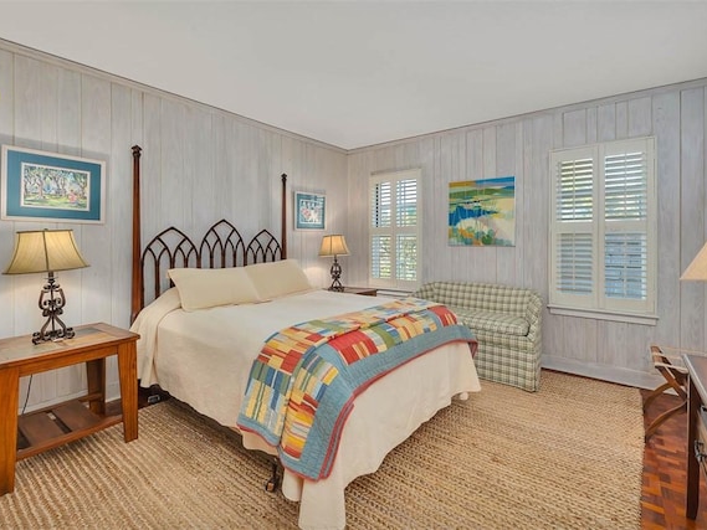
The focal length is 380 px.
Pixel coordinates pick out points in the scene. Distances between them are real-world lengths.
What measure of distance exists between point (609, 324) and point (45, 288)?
14.9ft

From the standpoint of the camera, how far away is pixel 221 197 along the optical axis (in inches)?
151

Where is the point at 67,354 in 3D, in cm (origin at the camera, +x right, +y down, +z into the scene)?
(-165, 52, 221)

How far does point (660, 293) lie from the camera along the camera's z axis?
10.8 feet

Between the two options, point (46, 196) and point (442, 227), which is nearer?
point (46, 196)

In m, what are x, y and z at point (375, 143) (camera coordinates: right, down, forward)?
(0.30, -1.62, 5.06)

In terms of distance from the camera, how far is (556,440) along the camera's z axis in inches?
98.4

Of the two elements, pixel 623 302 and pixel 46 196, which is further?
pixel 623 302

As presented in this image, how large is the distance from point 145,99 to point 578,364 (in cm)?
465

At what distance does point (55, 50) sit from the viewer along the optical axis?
2651 mm

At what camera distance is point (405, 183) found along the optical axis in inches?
193

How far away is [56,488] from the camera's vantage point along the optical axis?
80.0 inches

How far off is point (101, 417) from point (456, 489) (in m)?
2.28

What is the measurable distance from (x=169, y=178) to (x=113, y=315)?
1274mm

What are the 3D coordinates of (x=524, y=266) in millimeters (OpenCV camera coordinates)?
(1807, 13, 3988)

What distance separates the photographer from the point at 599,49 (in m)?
2.61

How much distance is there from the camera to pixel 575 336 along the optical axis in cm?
372

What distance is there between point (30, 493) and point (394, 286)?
3873 millimetres

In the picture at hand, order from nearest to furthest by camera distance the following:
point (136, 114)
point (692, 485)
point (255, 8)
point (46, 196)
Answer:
point (692, 485)
point (255, 8)
point (46, 196)
point (136, 114)

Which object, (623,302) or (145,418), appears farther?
(623,302)

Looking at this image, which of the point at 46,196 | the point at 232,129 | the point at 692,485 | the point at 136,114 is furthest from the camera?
the point at 232,129

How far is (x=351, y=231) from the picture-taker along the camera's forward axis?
5438 millimetres

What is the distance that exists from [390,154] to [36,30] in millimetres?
3601
